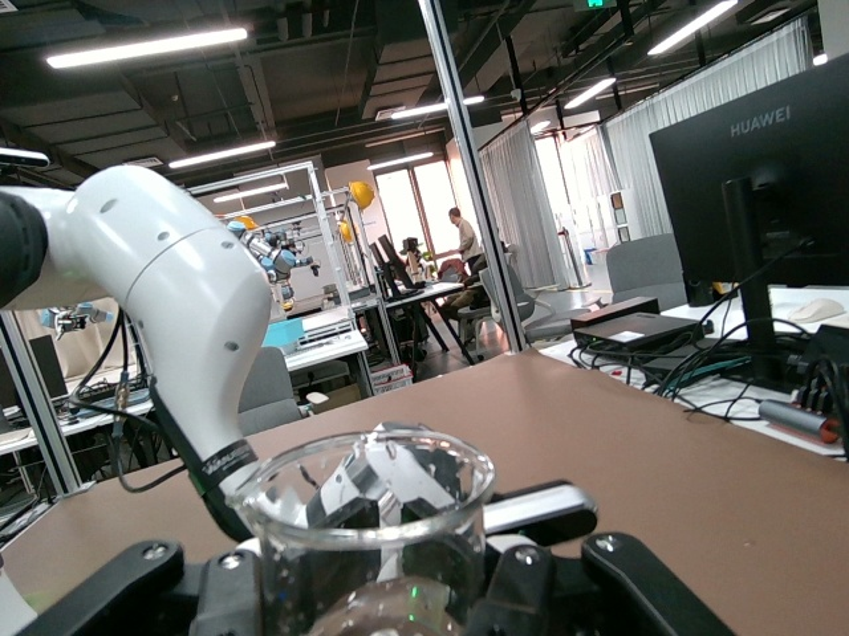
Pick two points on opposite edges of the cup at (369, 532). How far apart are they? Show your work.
True span ≈ 4.7 cm
Endpoints: (255, 532), (483, 532)
Span in pixels = 483 - 255 = 228 px
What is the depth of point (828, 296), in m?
1.180
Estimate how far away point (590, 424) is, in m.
0.821
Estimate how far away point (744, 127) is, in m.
0.817
